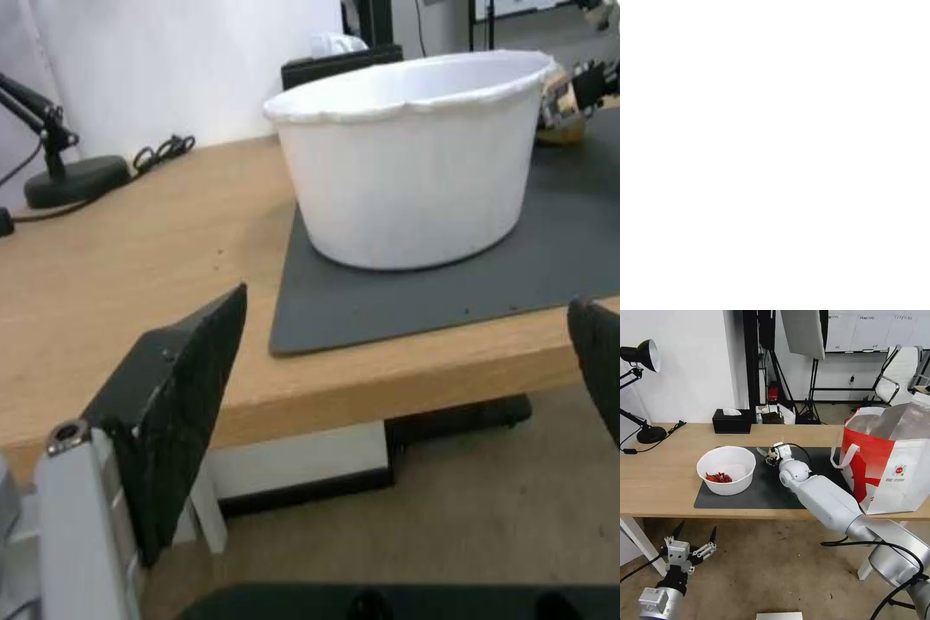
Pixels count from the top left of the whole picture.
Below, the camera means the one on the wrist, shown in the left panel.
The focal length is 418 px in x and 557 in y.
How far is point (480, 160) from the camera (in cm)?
26.8
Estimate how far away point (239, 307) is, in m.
0.121
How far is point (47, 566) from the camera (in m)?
0.055
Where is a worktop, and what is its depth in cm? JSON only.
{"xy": [90, 294], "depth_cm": 36.2}
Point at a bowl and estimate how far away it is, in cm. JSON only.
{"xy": [408, 181], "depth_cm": 26.6}
